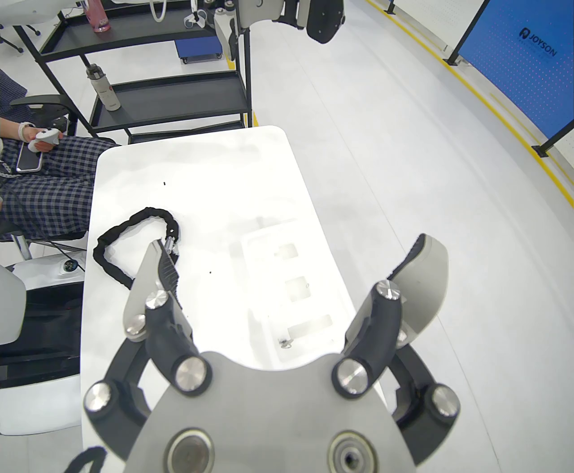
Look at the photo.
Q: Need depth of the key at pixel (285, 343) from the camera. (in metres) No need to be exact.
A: 0.43 m
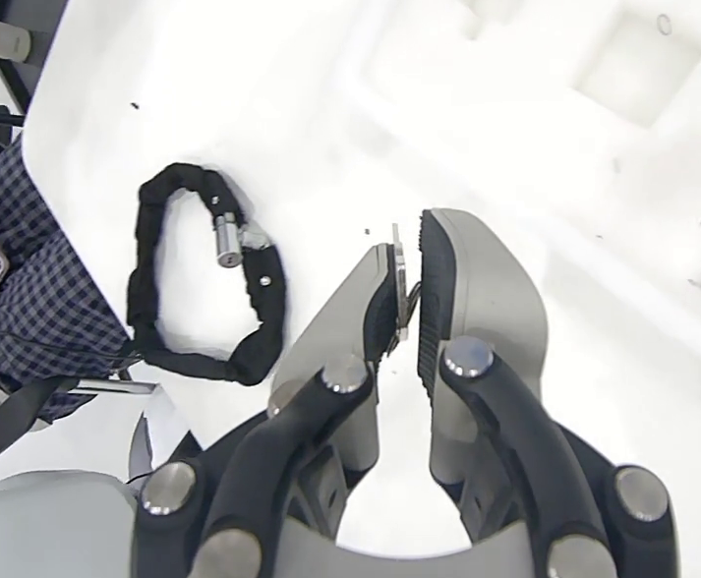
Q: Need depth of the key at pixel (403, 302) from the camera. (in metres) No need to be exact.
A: 0.12 m
